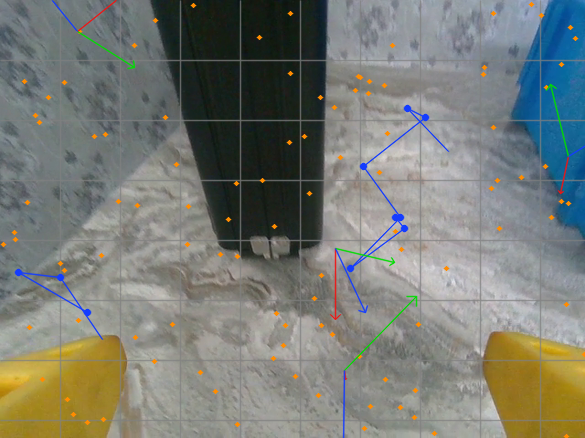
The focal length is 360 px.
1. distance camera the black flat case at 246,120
Approx. 6.0 inches.
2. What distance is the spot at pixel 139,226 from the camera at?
Approx. 10.5 inches.
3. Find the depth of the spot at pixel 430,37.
Approx. 17.5 inches.
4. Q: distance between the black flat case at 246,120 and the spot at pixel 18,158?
Approx. 8.6 inches.
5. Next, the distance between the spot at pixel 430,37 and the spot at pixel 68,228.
Approx. 18.1 inches.
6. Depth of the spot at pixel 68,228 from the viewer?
Approx. 12.5 inches.
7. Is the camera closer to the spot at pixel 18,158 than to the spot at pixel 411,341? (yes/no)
No.
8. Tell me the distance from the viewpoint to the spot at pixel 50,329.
Approx. 8.2 inches.
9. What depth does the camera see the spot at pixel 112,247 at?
Approx. 9.9 inches.
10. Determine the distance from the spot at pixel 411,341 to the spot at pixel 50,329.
Approx. 8.2 inches.
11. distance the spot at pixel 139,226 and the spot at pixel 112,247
Approx. 1.0 inches.
